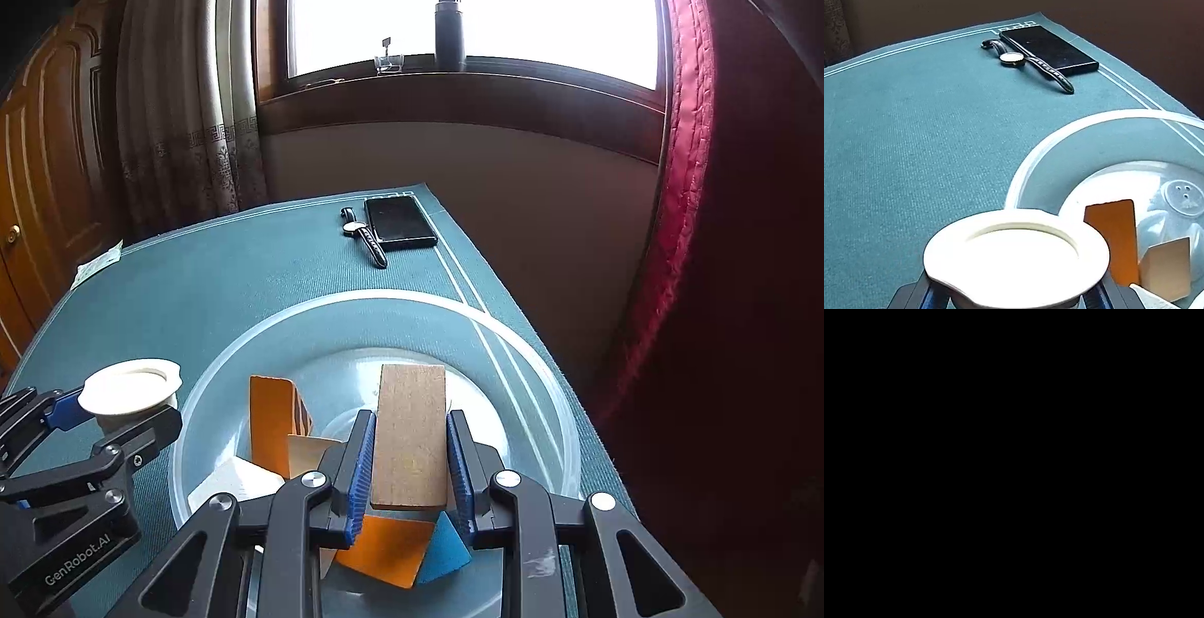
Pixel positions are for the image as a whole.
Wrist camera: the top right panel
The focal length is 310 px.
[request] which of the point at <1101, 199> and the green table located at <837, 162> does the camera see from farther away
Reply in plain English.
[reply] Measured from the camera, the farther of the point at <1101, 199> and the green table located at <837, 162> is the green table located at <837, 162>.
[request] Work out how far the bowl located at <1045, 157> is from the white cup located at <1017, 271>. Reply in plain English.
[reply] The vector from the bowl located at <1045, 157> to the white cup located at <1017, 271> has a length of 12.6 cm.
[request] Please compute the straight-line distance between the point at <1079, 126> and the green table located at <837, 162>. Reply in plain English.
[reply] Taking depth into account, the point at <1079, 126> and the green table located at <837, 162> are 22.3 cm apart.
